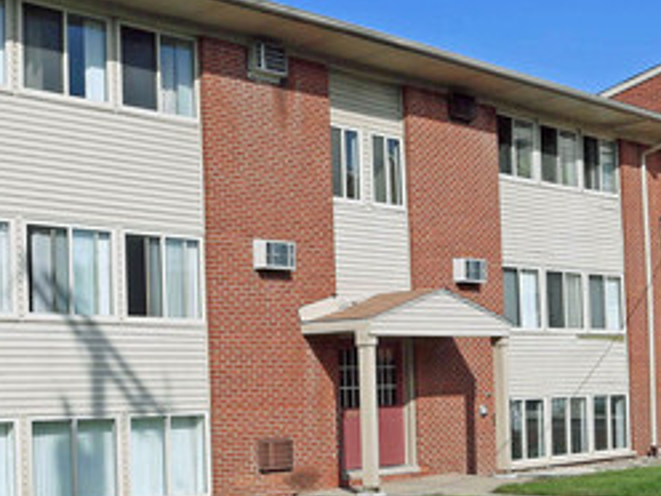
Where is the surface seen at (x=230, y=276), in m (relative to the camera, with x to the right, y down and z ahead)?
(-1.38, 0.39, 19.11)

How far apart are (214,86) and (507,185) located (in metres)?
8.33

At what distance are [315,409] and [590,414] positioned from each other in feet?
30.9

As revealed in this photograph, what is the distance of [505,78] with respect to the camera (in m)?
24.1

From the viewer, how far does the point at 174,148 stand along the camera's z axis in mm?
18450

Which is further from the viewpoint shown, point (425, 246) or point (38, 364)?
point (425, 246)

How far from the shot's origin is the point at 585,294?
92.4 ft

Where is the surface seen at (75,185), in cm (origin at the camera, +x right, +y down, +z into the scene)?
(-316, -78, 1703)

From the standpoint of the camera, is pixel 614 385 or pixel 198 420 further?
pixel 614 385

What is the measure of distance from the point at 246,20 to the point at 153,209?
3.02 metres

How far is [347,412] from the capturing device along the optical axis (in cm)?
2123

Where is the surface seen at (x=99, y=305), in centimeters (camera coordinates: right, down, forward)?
(-290, 73, 1730)

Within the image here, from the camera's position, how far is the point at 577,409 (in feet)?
91.0

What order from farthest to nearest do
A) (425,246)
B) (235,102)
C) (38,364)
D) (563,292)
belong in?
1. (563,292)
2. (425,246)
3. (235,102)
4. (38,364)

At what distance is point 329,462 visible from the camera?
20.5 m

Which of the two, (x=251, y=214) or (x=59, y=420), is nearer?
(x=59, y=420)

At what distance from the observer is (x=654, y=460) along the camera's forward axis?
2894cm

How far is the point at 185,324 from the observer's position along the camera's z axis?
60.3ft

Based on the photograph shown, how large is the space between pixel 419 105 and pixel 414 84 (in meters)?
0.39

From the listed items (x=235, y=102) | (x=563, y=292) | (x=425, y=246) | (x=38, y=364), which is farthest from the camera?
(x=563, y=292)

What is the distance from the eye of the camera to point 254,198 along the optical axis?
19.6 metres

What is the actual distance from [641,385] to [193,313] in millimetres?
14120

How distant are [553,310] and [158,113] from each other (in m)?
11.3
